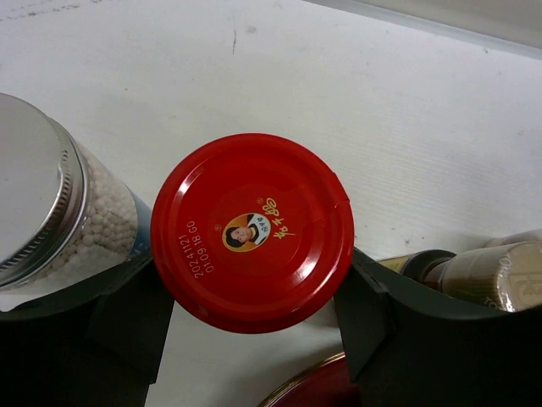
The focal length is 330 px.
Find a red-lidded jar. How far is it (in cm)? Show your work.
Location: (252, 222)
Endpoints: (151, 233), (353, 233)
Apparent size = 353 − 151 = 202 px
True size ≈ 6.4 cm
Distance from the camera = focal length × true size / apparent size = 330 × 6.4 / 202 = 10.5 cm
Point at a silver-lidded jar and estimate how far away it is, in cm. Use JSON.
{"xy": [72, 222], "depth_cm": 9.6}
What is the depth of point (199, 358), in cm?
21.7
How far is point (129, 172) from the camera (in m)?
0.247
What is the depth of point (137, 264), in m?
0.108
